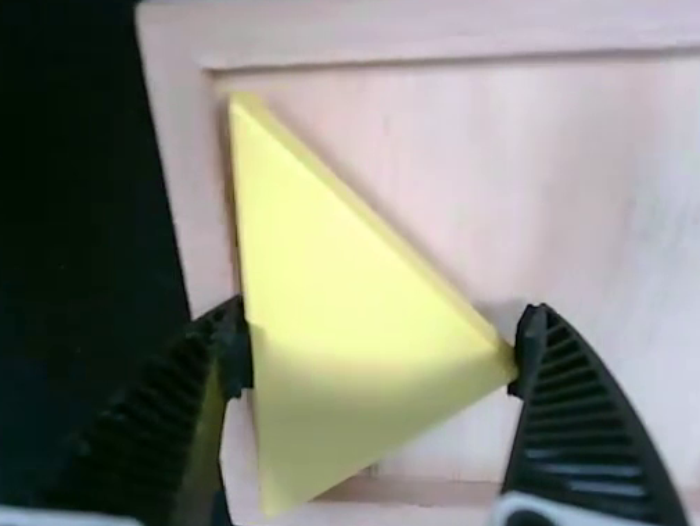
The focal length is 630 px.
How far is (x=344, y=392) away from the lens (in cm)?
13.1

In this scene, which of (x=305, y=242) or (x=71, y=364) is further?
(x=71, y=364)

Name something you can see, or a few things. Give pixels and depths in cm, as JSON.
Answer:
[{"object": "yellow triangle", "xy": [327, 315], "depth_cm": 12.3}, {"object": "tray", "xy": [426, 20], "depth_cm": 10.2}]

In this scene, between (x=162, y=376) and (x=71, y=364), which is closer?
(x=162, y=376)

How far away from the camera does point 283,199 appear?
0.368 ft

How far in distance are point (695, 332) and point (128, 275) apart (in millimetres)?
121

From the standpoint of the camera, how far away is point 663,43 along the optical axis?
109 millimetres

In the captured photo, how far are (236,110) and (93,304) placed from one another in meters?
0.060

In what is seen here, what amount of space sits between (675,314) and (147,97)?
0.378 ft

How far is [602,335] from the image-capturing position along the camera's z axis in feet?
0.459

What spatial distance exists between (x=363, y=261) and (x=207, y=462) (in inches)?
1.75

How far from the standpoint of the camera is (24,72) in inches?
4.39

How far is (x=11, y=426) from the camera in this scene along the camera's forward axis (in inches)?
6.15

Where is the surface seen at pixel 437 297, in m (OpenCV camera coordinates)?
(0.017, 0.007, 0.122)

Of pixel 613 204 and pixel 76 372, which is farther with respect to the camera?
pixel 76 372

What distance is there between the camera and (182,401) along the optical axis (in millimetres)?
100

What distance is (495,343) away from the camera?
0.127m

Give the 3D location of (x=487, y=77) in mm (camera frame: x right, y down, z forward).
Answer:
(24, -33, 113)
